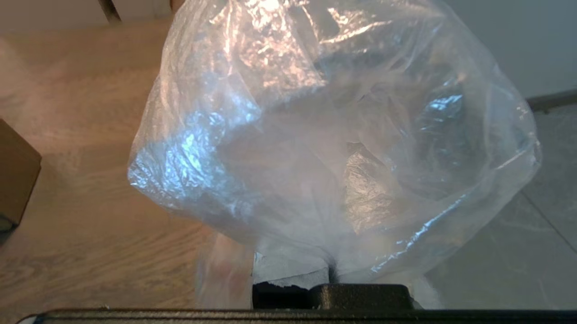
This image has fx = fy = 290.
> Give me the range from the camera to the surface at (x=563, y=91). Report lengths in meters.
1.087 m
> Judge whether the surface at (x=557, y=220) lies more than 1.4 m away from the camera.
no
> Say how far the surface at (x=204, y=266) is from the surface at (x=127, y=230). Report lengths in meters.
0.273 m
